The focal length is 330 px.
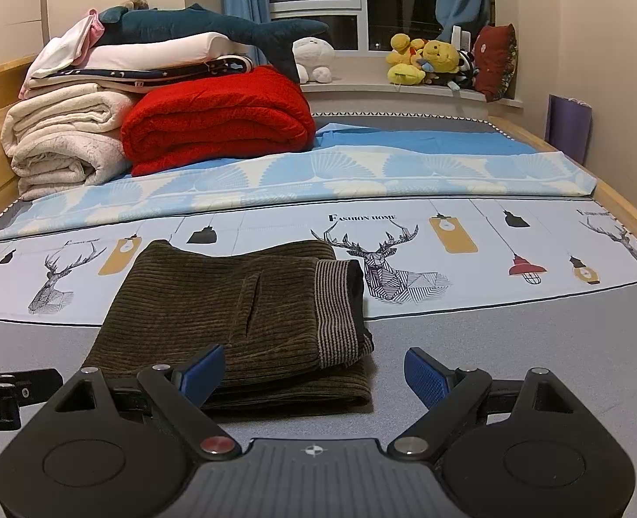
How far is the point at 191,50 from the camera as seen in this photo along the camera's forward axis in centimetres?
78.0

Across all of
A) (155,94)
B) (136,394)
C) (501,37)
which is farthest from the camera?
(501,37)

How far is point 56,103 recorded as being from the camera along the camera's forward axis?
0.764 meters

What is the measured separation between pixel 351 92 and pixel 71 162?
3.655 ft

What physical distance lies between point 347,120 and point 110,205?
2.923ft

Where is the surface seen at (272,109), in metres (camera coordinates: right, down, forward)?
(-0.122, -0.407, 0.824)

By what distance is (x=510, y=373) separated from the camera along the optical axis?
0.317 m

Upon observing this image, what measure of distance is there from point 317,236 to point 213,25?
844 millimetres

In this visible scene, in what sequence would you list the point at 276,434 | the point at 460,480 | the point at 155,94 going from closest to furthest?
the point at 460,480 < the point at 276,434 < the point at 155,94

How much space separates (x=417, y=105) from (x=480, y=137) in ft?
1.138

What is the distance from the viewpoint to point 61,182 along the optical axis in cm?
86.1

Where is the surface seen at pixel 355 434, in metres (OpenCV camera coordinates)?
(0.036, 0.166, 0.280)

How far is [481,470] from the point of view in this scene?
0.045 meters

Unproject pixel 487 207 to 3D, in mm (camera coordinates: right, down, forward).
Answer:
(361, -113, 636)

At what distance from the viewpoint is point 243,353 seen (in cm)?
29.7

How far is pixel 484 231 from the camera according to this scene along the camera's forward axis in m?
0.560

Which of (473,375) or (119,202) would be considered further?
(119,202)

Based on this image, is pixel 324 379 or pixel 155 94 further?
pixel 155 94

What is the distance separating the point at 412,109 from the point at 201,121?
91.4 cm

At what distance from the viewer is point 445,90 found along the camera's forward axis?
123.0 centimetres

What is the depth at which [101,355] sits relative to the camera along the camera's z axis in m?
0.298

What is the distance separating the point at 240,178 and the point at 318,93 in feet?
2.366

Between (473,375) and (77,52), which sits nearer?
(473,375)
